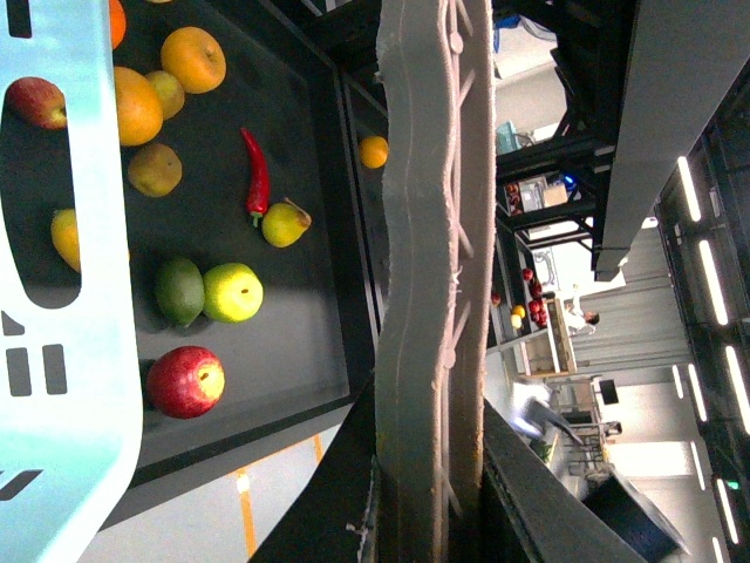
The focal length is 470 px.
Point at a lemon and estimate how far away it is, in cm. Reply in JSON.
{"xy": [232, 286], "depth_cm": 59.1}
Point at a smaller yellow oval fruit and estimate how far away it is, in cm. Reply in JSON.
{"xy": [63, 229], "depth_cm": 43.1}
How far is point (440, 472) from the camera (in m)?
0.065
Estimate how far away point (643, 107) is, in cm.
53.6
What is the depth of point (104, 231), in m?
0.209
